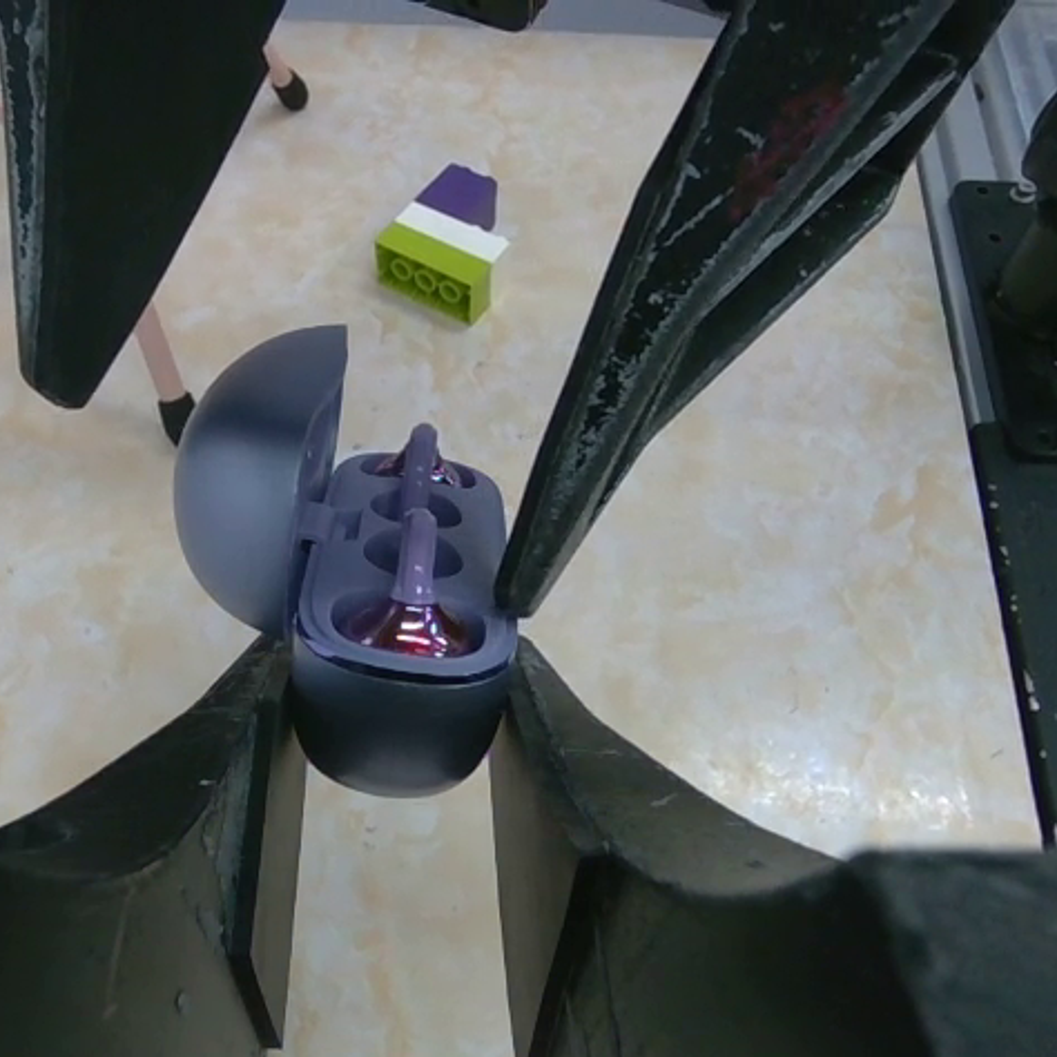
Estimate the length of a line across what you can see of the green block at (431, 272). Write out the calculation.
Actual size ≈ 6.9 cm
Opposite edges: (377, 248), (489, 298)
Apparent size = √((489 − 377)² + (298 − 248)²) = 123 px
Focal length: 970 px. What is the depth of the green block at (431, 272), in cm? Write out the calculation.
Distance from the camera = focal length × actual size ÷ apparent size = 970 × 6.9 ÷ 123 = 54.4 cm
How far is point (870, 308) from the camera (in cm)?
52.5
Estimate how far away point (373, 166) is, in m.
0.608
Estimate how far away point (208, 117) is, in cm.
13.6
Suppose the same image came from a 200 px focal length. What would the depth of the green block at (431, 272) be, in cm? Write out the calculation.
Distance from the camera = focal length × actual size ÷ apparent size = 200 × 6.9 ÷ 123 = 11.2 cm
